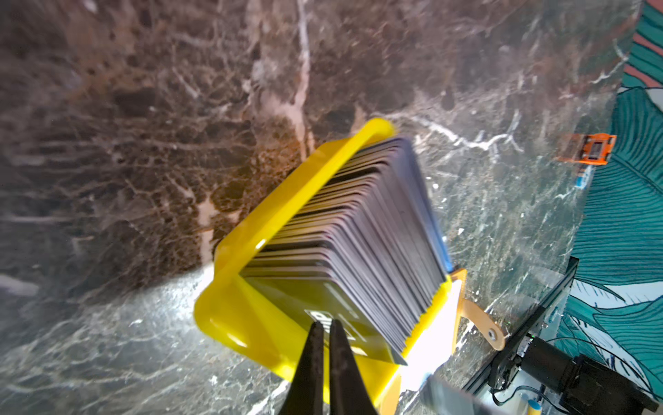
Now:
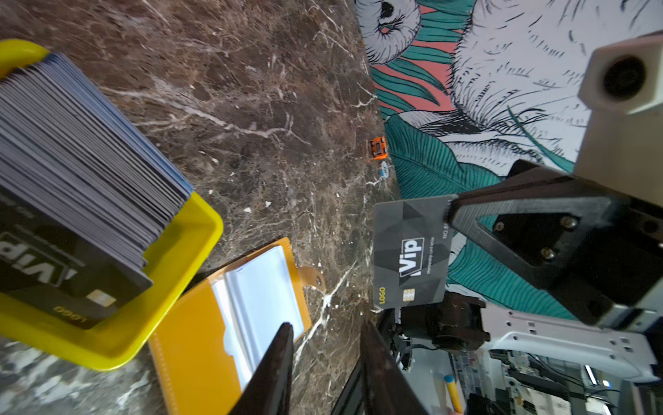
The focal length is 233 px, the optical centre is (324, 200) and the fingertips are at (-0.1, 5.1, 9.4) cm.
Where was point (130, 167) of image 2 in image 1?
[419, 257]
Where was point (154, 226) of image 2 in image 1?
[418, 312]
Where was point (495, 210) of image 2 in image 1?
out of view
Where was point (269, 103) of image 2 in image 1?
[505, 100]
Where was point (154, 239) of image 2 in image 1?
[414, 325]
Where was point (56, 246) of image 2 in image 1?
[356, 329]
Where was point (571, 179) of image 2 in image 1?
out of view
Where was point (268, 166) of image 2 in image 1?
[475, 187]
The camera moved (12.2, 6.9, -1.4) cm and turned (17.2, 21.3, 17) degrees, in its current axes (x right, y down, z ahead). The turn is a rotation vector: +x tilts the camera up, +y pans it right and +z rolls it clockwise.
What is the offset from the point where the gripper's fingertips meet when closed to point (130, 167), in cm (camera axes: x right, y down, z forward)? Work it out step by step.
Match in image 1: (419, 257)
Lens distortion: small
Without the rotation = (419, 257) rotated by (-17.2, -21.3, -17) degrees = (356, 310)
Parallax in x = 356 - 130 = 226 px
Pixels from centre = 356 - 324 = 32 px
Depth = (focal length × move right - pixels from centre × move ahead) / parallax = (233 × 12.2 - 32 × (-1.4)) / 226 = (2842.6 - (-44.8)) / 226 = 2887.4 / 226 = 12.8 cm
Right of the camera = (x - centre x) × depth / focal length = (130 - 324) × 12.8 / 233 = -10.7 cm
Down from the camera = (y - centre y) × depth / focal length = (167 - 200) × 12.8 / 233 = -1.8 cm
From the fingertips = (right, down, depth) - fingertips = (-10.7, -1.8, 12.8) - (-0.1, 5.1, 9.4) = (-10.6, -6.9, 3.4) cm
Between the fingers? no
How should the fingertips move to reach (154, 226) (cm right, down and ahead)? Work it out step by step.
Match in image 1: (418, 312)
Lens distortion: small
Without the rotation = (418, 312) rotated by (-17.2, -21.3, -17) degrees = (376, 370)
Parallax in x = 376 - 154 = 222 px
Pixels from centre = 376 - 324 = 52 px
Depth = (focal length × move right - pixels from centre × move ahead) / parallax = (233 × 12.2 - 52 × (-1.4)) / 222 = (2842.6 - (-72.8)) / 222 = 2915.4 / 222 = 13.1 cm
Right of the camera = (x - centre x) × depth / focal length = (154 - 324) × 13.1 / 233 = -9.6 cm
Down from the camera = (y - centre y) × depth / focal length = (226 - 200) × 13.1 / 233 = 1.5 cm
From the fingertips = (right, down, depth) - fingertips = (-9.6, 1.5, 13.1) - (-0.1, 5.1, 9.4) = (-9.5, -3.6, 3.7) cm
Between the fingers? no
